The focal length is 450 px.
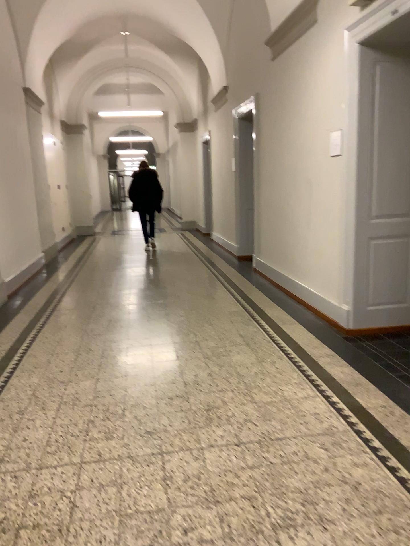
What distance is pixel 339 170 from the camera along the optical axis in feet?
12.6

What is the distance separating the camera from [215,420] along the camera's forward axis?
258 centimetres

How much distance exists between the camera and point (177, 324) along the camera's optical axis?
14.2ft

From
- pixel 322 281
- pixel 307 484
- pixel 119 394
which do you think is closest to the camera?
pixel 307 484

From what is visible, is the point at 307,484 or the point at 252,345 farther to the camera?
the point at 252,345

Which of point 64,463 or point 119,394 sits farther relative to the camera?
point 119,394

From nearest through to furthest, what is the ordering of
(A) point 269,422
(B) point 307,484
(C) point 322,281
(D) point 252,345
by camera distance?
(B) point 307,484 → (A) point 269,422 → (D) point 252,345 → (C) point 322,281

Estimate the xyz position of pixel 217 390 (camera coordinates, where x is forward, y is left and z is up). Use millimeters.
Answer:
(2961, -89, -804)

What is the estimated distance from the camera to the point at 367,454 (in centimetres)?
222

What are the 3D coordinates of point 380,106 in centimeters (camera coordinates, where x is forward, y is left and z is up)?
(362, -140, 128)

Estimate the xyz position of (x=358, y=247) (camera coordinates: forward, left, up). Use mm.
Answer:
(3773, -1284, 163)

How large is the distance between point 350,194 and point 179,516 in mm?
2775

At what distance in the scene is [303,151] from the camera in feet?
15.1

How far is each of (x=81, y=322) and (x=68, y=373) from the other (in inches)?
46.8

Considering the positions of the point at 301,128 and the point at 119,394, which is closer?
the point at 119,394

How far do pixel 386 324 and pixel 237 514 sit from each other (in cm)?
255

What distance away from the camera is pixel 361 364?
3.27 meters

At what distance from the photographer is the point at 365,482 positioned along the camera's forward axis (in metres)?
2.03

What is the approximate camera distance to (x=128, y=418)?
2.65 meters

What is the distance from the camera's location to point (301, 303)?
15.9ft

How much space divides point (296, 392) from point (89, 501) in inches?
56.9

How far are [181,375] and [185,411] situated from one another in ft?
1.71

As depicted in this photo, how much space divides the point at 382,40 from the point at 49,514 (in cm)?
371
